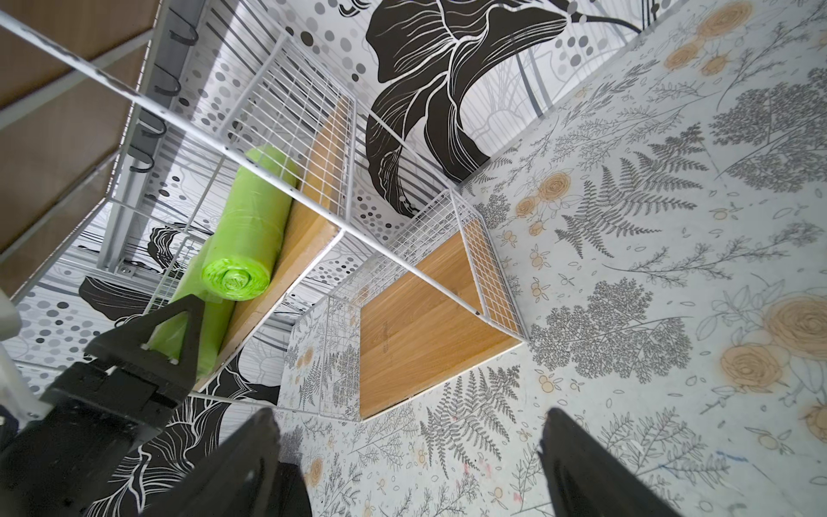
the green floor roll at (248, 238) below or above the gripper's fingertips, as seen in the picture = above
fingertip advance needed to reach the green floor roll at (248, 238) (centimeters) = 13.4
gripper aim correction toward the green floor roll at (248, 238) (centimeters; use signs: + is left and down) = [12.1, -0.5]
